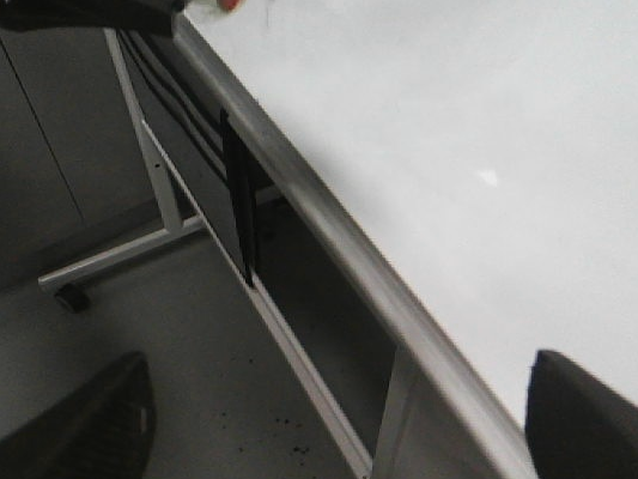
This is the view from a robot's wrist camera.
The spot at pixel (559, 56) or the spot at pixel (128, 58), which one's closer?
spot at pixel (559, 56)
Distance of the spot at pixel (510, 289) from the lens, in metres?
0.254
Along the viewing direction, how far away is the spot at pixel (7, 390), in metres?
1.234
